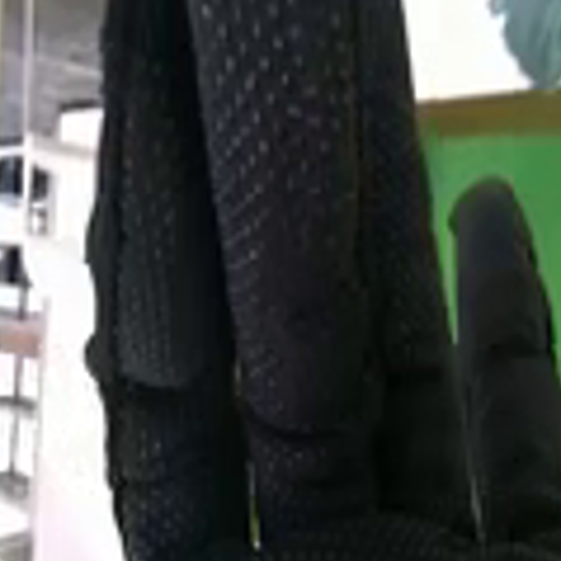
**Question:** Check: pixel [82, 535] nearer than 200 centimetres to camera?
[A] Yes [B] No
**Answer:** B

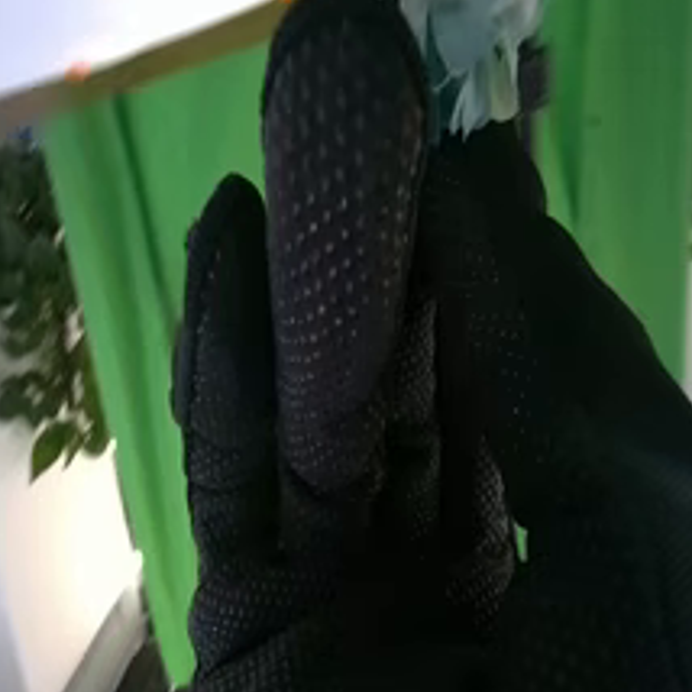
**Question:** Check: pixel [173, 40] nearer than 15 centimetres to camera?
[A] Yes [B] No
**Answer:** B

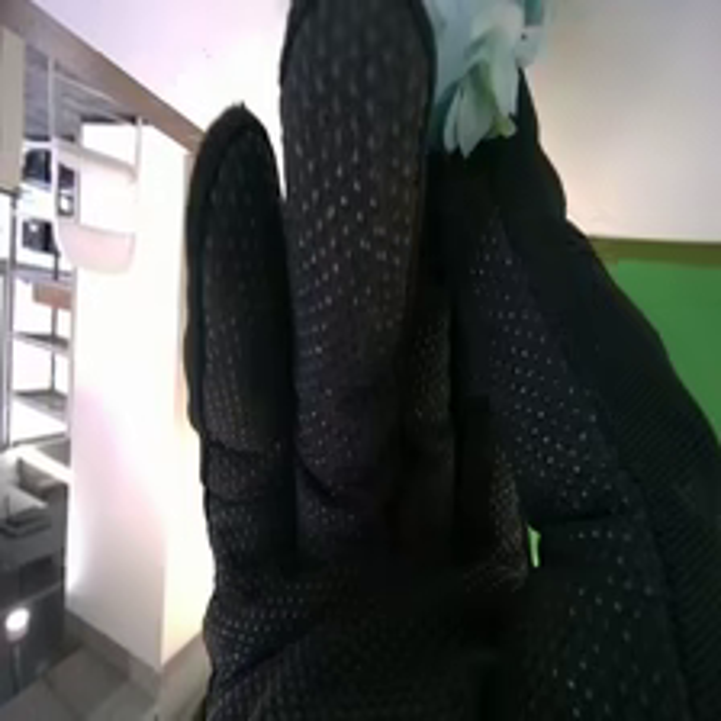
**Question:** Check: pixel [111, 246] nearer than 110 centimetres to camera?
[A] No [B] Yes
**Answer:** A

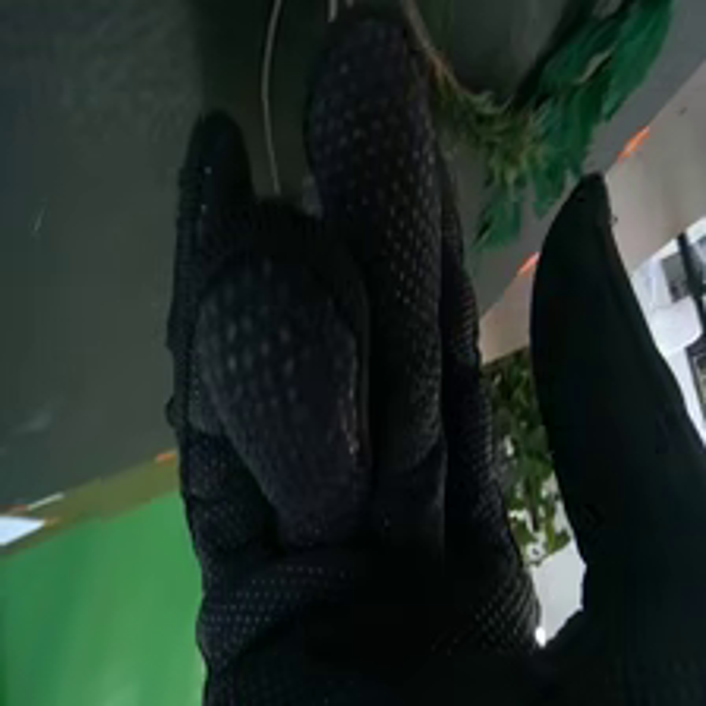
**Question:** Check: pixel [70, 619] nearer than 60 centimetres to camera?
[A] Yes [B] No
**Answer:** B

